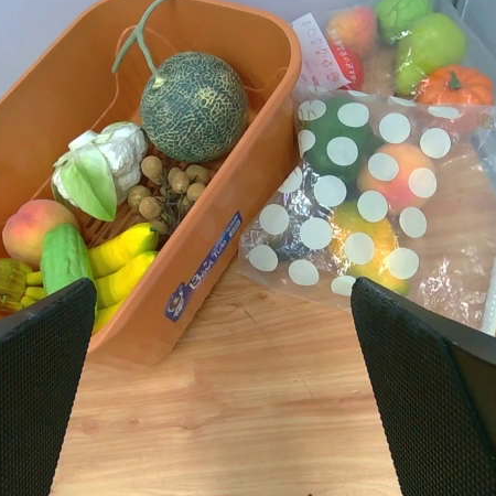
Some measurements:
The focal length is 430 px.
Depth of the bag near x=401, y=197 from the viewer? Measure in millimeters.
398mm, roughly.
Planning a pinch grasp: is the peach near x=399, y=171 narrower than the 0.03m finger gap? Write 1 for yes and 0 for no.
0
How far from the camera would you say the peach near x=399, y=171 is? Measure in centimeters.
Depth: 40.1cm.
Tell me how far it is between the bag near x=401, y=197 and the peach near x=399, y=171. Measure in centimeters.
approx 2.5cm
